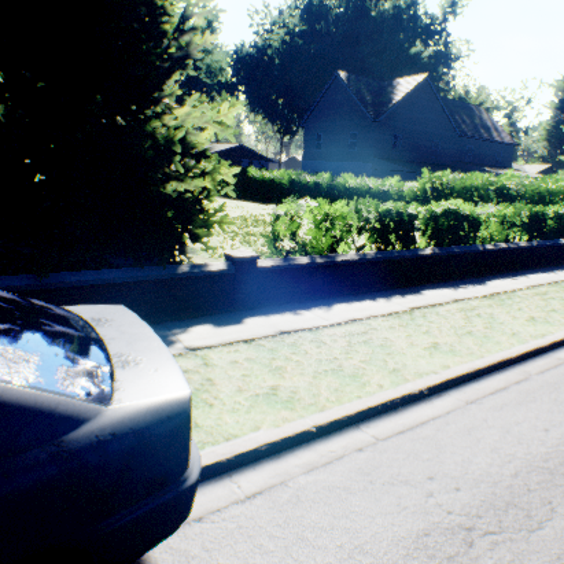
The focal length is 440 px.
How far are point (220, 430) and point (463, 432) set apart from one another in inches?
91.1

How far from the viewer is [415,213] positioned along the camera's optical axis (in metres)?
9.85

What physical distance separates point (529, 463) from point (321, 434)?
1.85m

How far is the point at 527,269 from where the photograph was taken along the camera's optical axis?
38.8 feet

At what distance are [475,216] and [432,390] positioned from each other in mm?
7674

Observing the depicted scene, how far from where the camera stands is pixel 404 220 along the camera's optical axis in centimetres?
1025

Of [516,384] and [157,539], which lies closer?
[157,539]

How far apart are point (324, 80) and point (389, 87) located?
12.4 metres

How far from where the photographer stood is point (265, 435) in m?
4.05

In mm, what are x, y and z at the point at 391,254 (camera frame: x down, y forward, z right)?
(-596, 9110, 2344)

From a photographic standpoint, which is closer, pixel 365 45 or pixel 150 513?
pixel 150 513

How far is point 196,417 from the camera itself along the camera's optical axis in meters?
4.30

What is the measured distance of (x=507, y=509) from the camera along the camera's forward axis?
3363mm

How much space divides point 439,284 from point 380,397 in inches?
223

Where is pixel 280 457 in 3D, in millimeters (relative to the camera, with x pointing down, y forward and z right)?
(1466, 3960, 12)

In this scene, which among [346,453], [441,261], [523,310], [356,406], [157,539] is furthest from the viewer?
[441,261]

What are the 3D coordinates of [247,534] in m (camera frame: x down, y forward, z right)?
(1.65, 3.19, -0.20)

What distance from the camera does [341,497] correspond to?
3.51 m

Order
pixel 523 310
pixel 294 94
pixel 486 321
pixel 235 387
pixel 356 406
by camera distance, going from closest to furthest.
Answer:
pixel 356 406 < pixel 235 387 < pixel 486 321 < pixel 523 310 < pixel 294 94

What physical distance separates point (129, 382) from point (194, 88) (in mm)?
72340

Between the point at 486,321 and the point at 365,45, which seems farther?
the point at 365,45

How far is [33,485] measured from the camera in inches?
83.4

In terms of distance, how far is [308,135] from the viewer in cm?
4098
